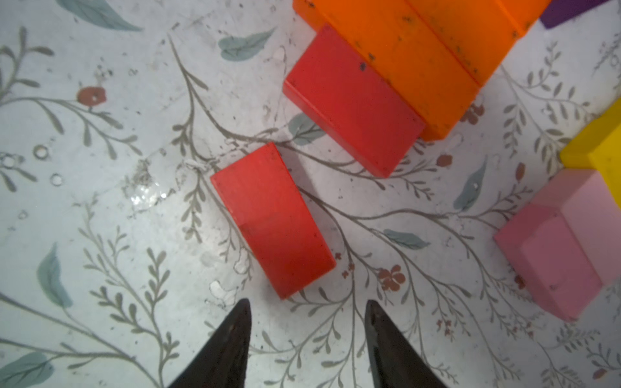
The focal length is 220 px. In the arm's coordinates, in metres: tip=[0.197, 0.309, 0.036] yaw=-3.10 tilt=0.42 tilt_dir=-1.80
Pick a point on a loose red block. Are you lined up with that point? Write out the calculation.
Loose red block: at (272, 218)
Spot straight below the gripper: (304, 289)
Offset right in the image ≈ -0.016 m
Offset up in the image ≈ 0.039 m
Image right, in the arm's axes = (cos(yaw), sin(yaw)) = (cos(-3.10), sin(-3.10)) = (-0.999, -0.042)
Image up, in the arm's axes = (-sin(yaw), cos(yaw)) = (0.042, -0.999)
Move = offset right × image right + offset up × image up = -0.016 × (-0.999, -0.042) + 0.039 × (0.042, -0.999) = (0.018, -0.038) m
Target = tip + move = (0.197, 0.309) + (0.018, -0.038) = (0.215, 0.271) m
Distance to move = √(0.018² + (-0.038)²) = 0.042 m
Lined up (within 0.02 m)? 0.042 ≥ 0.02, so no
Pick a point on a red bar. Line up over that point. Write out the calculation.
Red bar: at (353, 100)
Spot straight below the gripper: (304, 289)
Offset right in the image ≈ 0.019 m
Offset up in the image ≈ 0.087 m
Image right, in the arm's axes = (cos(yaw), sin(yaw)) = (cos(-3.10), sin(-3.10)) = (-0.999, -0.042)
Image up, in the arm's axes = (-sin(yaw), cos(yaw)) = (0.042, -0.999)
Move = offset right × image right + offset up × image up = 0.019 × (-0.999, -0.042) + 0.087 × (0.042, -0.999) = (-0.015, -0.088) m
Target = tip + move = (0.197, 0.309) + (-0.015, -0.088) = (0.182, 0.221) m
Distance to move = √((-0.015)² + (-0.088)²) = 0.089 m
Already lined up (within 0.02 m)? 0.089 ≥ 0.02, so no
